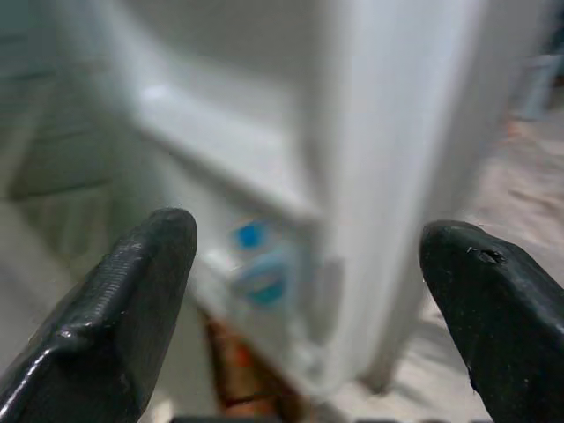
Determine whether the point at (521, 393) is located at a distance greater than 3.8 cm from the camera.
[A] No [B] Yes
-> [B] Yes
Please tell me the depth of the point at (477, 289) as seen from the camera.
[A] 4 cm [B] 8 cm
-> [B] 8 cm
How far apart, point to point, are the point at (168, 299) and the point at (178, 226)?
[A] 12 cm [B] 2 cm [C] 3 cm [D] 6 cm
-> [B] 2 cm
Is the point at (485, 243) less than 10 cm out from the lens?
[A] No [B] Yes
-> [B] Yes
